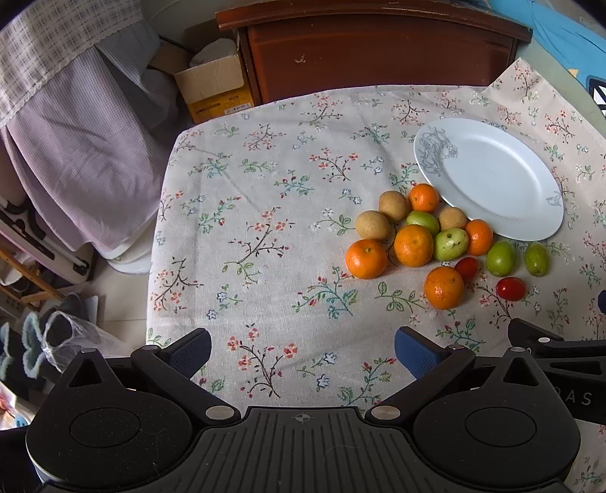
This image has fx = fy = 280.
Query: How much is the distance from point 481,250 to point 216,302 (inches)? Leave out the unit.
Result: 9.2
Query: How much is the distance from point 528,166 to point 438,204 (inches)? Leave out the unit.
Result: 7.3
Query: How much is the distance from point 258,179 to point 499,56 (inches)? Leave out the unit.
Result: 18.3
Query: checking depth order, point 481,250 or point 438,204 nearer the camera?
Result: point 481,250
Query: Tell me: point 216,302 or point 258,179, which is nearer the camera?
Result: point 216,302
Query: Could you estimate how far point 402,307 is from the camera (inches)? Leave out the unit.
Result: 8.4
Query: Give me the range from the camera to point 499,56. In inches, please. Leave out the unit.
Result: 11.7
